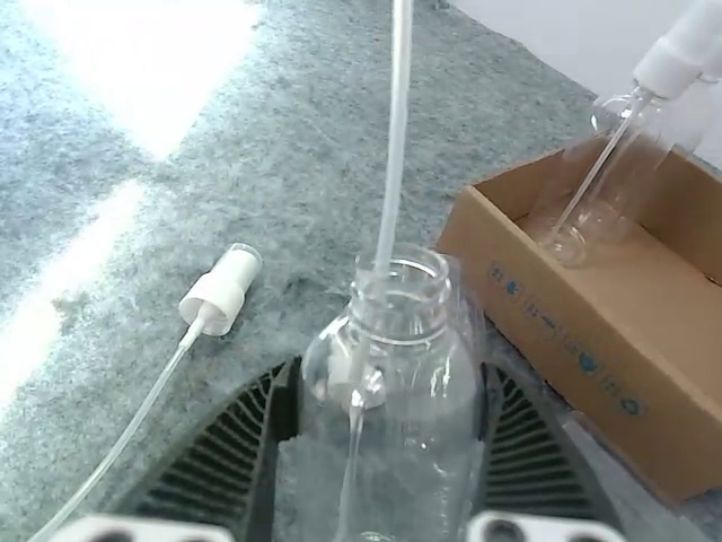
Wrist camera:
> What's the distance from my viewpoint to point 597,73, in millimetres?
I'd estimate 436 mm.
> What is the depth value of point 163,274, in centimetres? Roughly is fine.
Its depth is about 23 cm.
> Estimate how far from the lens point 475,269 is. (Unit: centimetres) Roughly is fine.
Point 475,269 sits about 25 cm away.
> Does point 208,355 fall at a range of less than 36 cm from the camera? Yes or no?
yes
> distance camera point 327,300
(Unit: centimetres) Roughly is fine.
23 cm or so.
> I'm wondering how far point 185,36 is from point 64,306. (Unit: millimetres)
I get 220 mm.
